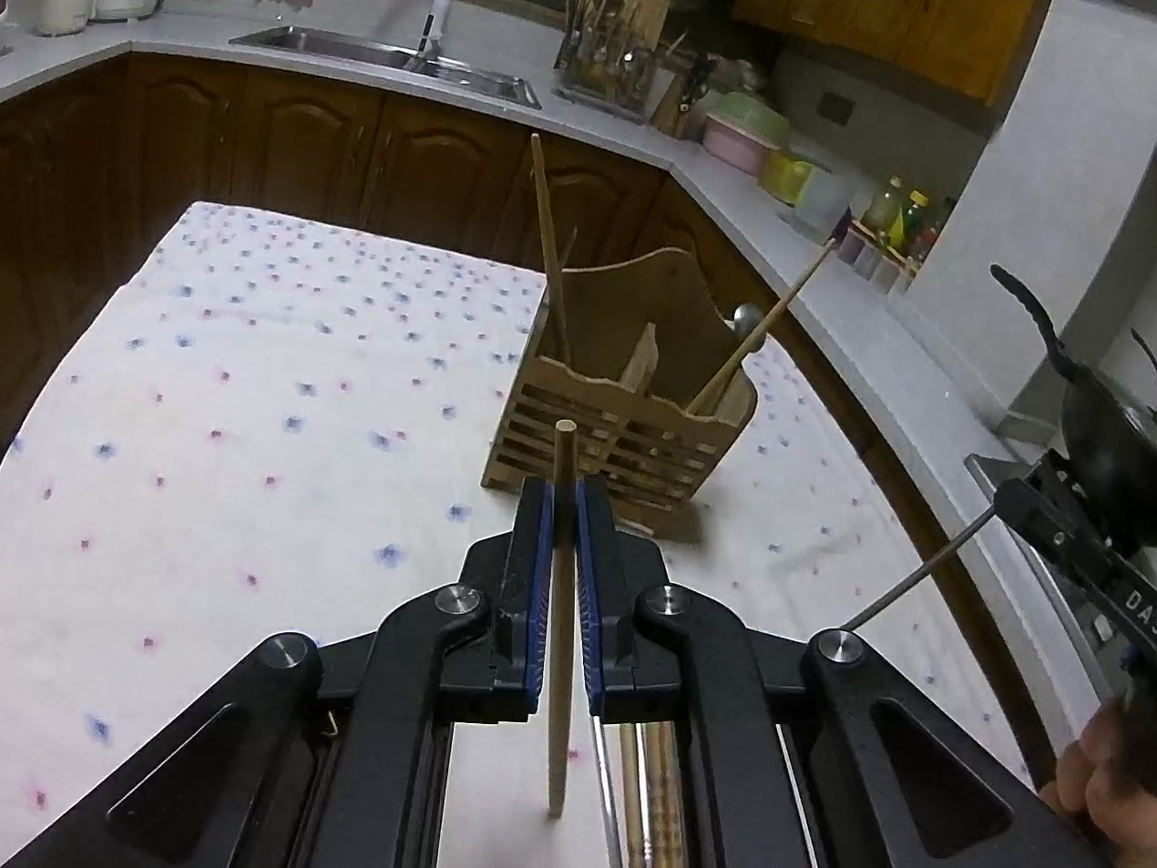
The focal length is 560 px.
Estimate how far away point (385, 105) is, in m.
1.16
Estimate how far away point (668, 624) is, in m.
0.07
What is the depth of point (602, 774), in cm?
23.7
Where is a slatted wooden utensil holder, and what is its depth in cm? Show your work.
Position in the image: (647, 329)
Opposite edges: (524, 348), (747, 423)
Apparent size = √((747 − 524)² + (423 − 348)²) = 235 px
Physical size ≈ 14.6 cm
Depth = focal length × physical size ÷ apparent size = 560 × 14.6 ÷ 235 = 34.8 cm
